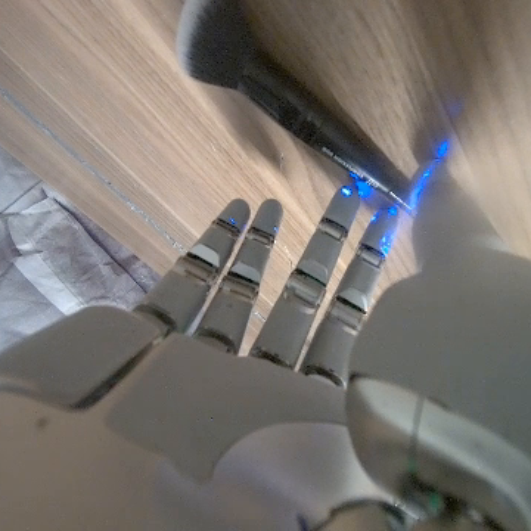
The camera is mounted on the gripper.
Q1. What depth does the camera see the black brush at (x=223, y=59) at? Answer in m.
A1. Around 0.128 metres.

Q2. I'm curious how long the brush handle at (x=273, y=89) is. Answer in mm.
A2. Around 83 millimetres, longest side.

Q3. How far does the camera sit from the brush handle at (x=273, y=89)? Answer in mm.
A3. About 132 millimetres.

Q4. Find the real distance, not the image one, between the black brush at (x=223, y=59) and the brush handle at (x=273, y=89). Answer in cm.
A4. I get 2.1 centimetres.

